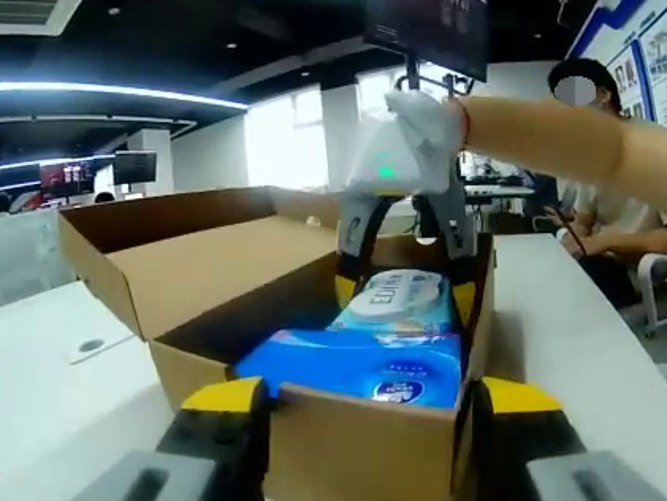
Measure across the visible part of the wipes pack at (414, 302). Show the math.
Physical span ≈ 8.1 cm
Opposite edges: (350, 302), (450, 302)
Span in the image = 450 - 350 = 100 px
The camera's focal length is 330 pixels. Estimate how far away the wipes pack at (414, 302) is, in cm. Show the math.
Depth = focal length · physical span / span in the image = 330 · 8.1 / 100 = 26.7 cm
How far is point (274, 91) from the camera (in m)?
4.850
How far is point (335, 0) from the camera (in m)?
2.730
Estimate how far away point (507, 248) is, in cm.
61.1
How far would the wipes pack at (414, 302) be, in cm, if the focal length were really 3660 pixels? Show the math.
Depth = focal length · physical span / span in the image = 3660 · 8.1 / 100 = 296.5 cm
